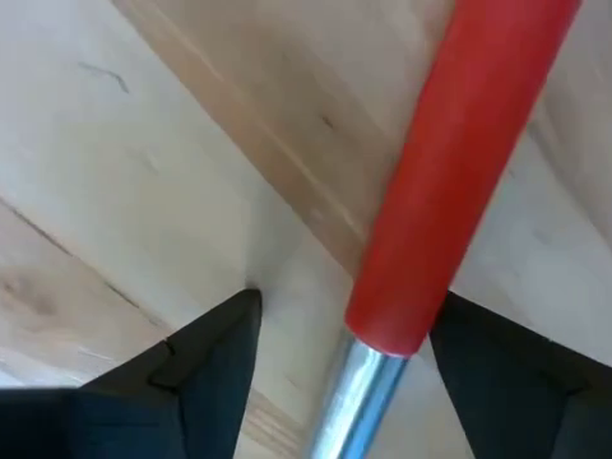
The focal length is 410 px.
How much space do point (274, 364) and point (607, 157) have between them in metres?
0.09

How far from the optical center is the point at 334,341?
0.11m

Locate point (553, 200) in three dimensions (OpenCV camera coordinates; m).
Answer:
(0.058, -0.007, 0.097)

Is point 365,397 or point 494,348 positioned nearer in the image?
point 494,348

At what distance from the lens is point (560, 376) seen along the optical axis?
0.06 metres

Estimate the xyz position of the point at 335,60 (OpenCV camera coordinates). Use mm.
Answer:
(5, -31, 76)

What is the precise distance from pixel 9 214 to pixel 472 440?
0.10m

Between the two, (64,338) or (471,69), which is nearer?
(471,69)

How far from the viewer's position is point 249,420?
0.373 feet

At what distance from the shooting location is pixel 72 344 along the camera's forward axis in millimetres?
95

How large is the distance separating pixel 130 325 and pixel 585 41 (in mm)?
114

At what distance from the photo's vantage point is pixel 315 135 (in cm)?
8.1

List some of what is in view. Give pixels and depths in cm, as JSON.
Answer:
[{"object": "metal shaft", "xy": [356, 398], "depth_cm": 10.7}]

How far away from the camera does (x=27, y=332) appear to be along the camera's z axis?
3.61 inches

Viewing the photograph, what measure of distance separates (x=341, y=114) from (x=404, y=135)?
1.4 cm

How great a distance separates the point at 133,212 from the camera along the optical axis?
0.08 meters

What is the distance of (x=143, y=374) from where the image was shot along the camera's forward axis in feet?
0.20

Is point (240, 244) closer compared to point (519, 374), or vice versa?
point (519, 374)
